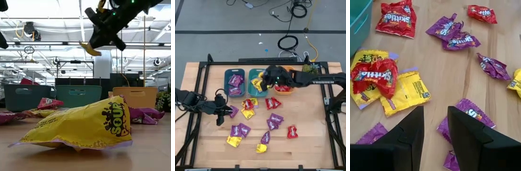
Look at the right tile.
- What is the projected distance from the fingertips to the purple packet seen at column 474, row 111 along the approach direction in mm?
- about 144 millimetres
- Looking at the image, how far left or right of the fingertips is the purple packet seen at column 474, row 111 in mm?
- 79 millimetres to the right
